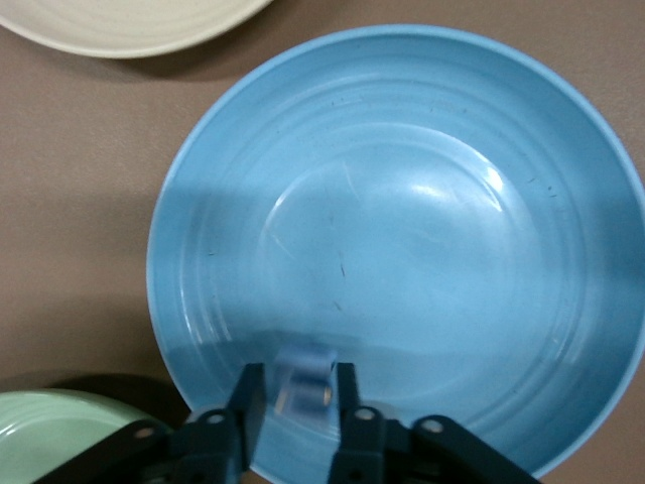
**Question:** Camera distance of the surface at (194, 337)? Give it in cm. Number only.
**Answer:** 17.3

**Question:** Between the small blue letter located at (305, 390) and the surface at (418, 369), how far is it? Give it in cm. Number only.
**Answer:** 5.4

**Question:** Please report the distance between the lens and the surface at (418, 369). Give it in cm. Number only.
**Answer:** 17.9

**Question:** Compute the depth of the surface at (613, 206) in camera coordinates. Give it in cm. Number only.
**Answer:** 14.8

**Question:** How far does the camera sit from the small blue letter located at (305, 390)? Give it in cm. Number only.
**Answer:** 16.3

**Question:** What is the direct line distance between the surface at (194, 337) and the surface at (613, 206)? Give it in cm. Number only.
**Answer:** 17.9

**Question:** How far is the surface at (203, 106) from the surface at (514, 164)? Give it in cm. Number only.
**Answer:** 13.9

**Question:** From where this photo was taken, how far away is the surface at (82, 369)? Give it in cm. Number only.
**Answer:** 20.3

